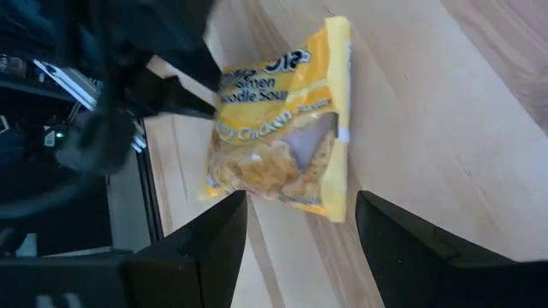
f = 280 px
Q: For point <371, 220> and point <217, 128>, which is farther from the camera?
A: point <217, 128>
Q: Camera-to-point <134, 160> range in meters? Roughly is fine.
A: 0.38
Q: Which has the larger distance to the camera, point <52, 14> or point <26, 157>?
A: point <26, 157>
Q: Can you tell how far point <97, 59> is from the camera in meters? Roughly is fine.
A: 0.16
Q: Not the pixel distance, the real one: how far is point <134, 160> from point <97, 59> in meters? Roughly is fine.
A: 0.24
